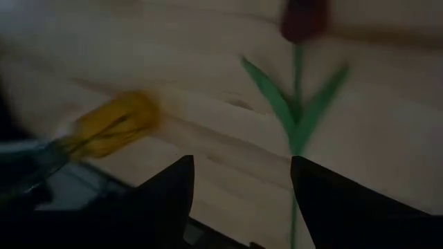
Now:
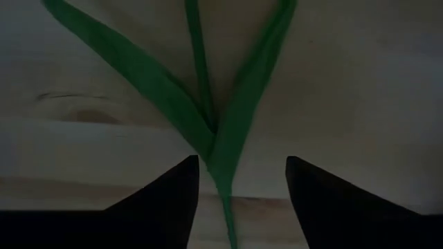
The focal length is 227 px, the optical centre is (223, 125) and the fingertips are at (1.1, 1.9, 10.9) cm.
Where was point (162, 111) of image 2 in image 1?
[275, 108]
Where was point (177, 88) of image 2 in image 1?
[284, 101]
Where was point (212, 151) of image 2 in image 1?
[294, 132]
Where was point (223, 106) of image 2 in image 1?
[304, 110]
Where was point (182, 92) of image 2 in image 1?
[286, 100]
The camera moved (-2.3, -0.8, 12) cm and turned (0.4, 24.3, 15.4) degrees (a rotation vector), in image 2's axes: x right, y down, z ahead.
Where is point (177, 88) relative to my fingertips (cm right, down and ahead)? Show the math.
In image 1: (284, 101)
Lens distortion: small, but the point shifts too little to triangulate reliably
Depth ~ 9.6 cm
Right of the camera = (x - centre x) * depth / focal length = (177 - 223) * 9.6 / 227 = -1.9 cm
Down from the camera = (y - centre y) * depth / focal length = (88 - 125) * 9.6 / 227 = -1.6 cm
Offset = (right, down, depth) - fingertips = (-1.9, -1.6, 9.6) - (1.1, 1.9, 10.9) = (-3.0, -3.5, -1.3) cm
Between the fingers? no
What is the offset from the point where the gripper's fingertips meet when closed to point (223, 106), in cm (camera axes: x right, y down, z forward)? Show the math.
In image 1: (304, 110)
Lens distortion: small
With the camera's turn undone = (304, 110) rotated by (-0.4, -24.3, -15.4) degrees = (199, 105)
Shift in x = 199 - 223 = -24 px
Pixels from centre = 199 - 223 = -24 px
Depth = (focal length * move right - pixels from centre * move ahead) / shift = (227 * (-2.3) - (-24) * 12) / (-24) = (-522.1 - (-288)) / (-24) = -234.1 / (-24) = 9.8 cm
Right of the camera = (x - centre x) * depth / focal length = (223 - 223) * 9.8 / 227 = 0.0 cm
Down from the camera = (y - centre y) * depth / focal length = (106 - 125) * 9.8 / 227 = -0.8 cm
Offset = (right, down, depth) - fingertips = (0.0, -0.8, 9.8) - (1.1, 1.9, 10.9) = (-1.1, -2.7, -1.1) cm
Between the fingers? no
